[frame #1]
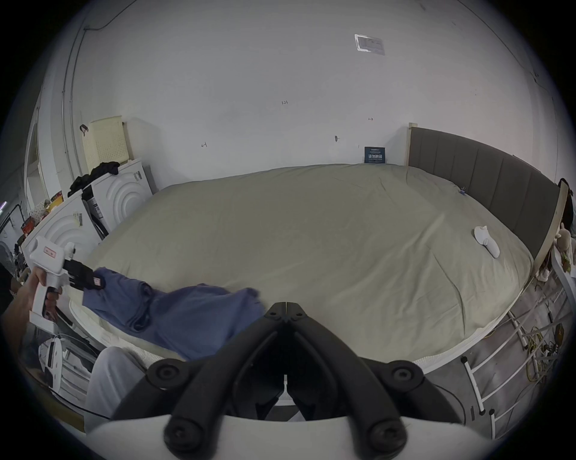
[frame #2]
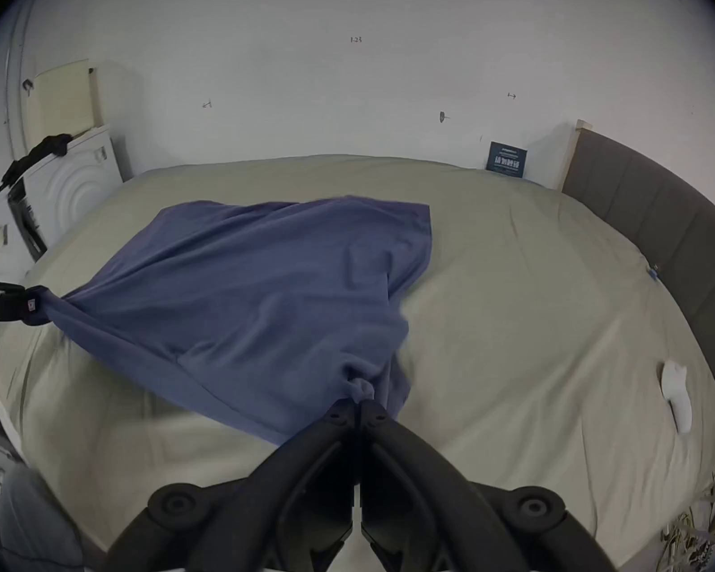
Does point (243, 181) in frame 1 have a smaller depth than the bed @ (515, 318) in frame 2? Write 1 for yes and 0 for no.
0
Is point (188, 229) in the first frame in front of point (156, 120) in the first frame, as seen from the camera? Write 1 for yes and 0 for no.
1
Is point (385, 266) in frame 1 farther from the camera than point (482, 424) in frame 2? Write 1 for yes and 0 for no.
1
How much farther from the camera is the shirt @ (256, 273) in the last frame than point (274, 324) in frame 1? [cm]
22.9
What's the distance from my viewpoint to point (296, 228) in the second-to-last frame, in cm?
48.5
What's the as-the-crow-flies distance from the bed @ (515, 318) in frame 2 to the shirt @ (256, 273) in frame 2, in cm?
34.7
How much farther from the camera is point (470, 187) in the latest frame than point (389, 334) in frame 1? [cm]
45.4
